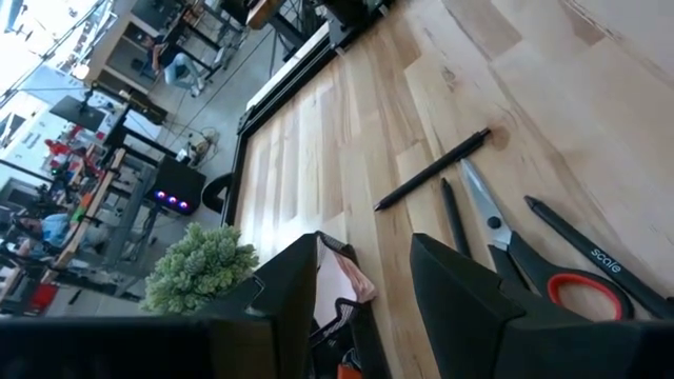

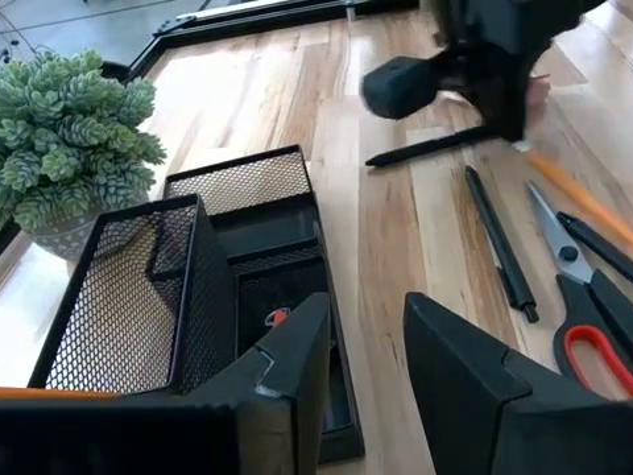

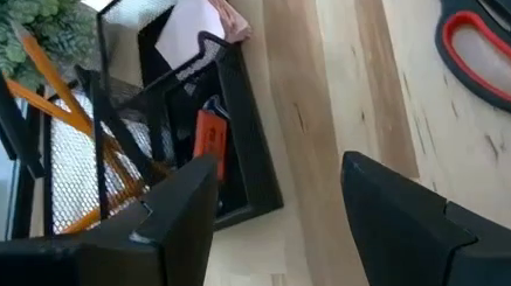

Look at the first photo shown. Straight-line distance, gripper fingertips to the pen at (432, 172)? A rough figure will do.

27 centimeters

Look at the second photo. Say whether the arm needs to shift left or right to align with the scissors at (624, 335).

right

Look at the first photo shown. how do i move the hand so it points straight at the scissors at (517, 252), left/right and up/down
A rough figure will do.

right 12 centimeters, then down 8 centimeters

